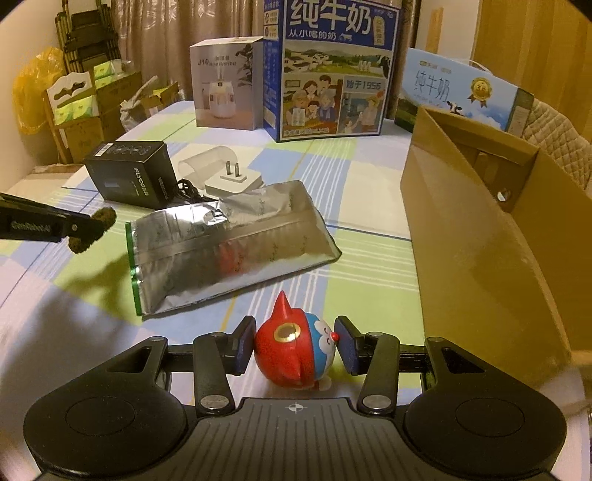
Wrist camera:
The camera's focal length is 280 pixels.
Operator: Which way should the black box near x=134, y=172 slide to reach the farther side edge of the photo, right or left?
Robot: Right.
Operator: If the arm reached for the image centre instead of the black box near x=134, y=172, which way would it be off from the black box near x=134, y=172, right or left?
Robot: Right.
